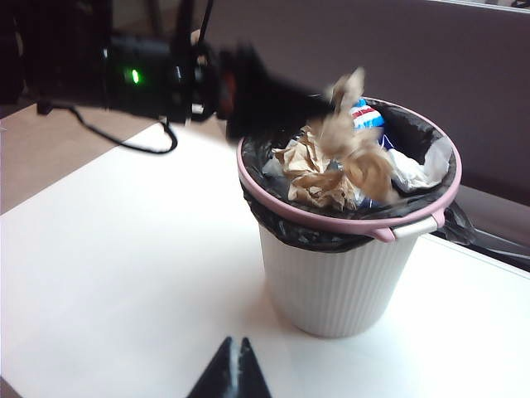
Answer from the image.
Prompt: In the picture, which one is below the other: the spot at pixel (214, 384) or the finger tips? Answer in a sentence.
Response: The spot at pixel (214, 384) appears below the finger tips in the picture.

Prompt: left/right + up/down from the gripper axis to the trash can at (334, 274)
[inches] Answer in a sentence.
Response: The sideways and vertical offset from the gripper's axis to the trash can at (334, 274) is 3 inches to the right and 8 inches down.

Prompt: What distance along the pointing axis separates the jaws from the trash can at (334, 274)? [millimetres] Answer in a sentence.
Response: The forward offset of the trash can at (334, 274) from the gripper's fingertips along the gripper's axis is 246 millimetres.

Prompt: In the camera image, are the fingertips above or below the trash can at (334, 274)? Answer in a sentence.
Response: In the camera image, the fingertips are below the trash can at (334, 274).

